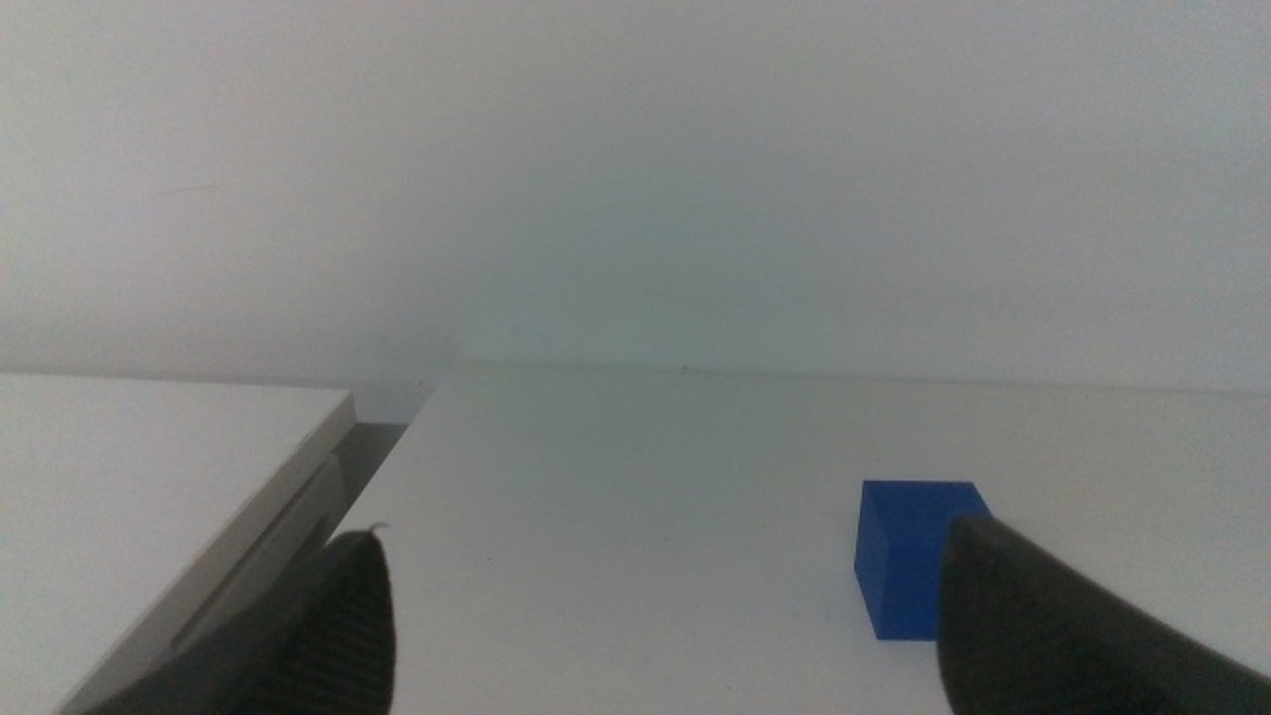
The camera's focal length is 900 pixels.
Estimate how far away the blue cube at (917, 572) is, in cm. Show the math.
Real size ~ 7.1 cm
Edge pixels: (912, 639), (925, 481)
Size in pixels = sqrt((925 - 912)**2 + (639 - 481)**2) = 159 px
Depth = focal length * real size / size in pixels = 900 * 7.1 / 159 = 40.2 cm
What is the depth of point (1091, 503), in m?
0.497
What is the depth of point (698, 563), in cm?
44.5
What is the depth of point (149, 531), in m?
0.463
